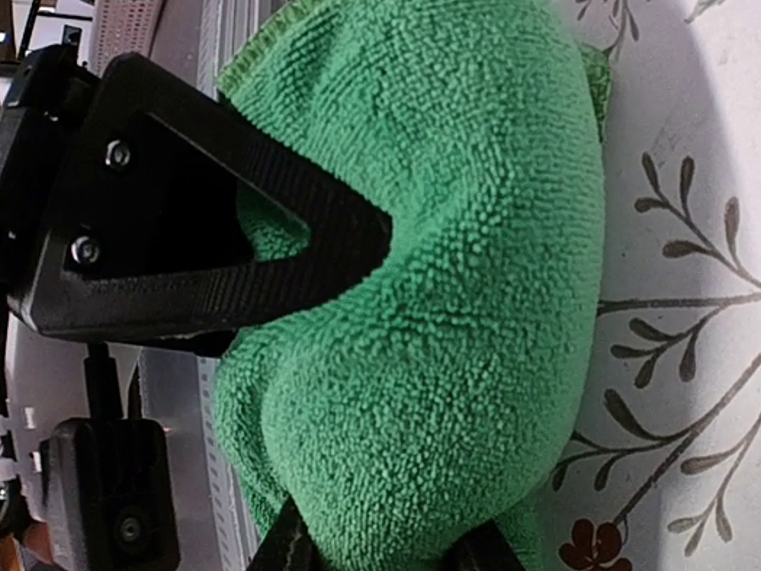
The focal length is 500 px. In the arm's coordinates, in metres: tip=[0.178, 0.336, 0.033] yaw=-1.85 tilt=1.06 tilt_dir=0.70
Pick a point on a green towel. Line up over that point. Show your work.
Green towel: pixel (407, 406)
Going straight down, the gripper lands at: (483, 473)
Gap right in the image ≈ 0.023 m, after correcting for the viewing angle (in raw pixels, the point is left of the landing spot)
Gap up in the image ≈ 0.028 m
Image right, in the arm's axes = (cos(yaw), sin(yaw)) = (cos(-1.85), sin(-1.85)) = (-0.276, -0.961)
Image up, in the arm's axes = (-sin(yaw), cos(yaw)) = (0.961, -0.276)
Move = gap right · image right + gap up · image up = 0.023 · (-0.276, -0.961) + 0.028 · (0.961, -0.276) = (0.021, -0.030) m
Goal = tip + move = (0.178, 0.336) + (0.021, -0.030) = (0.199, 0.306) m
Distance to move = √(0.021² + (-0.030)²) = 0.037 m
Already lined up (within 0.02 m)? 0.037 ≥ 0.02, so no
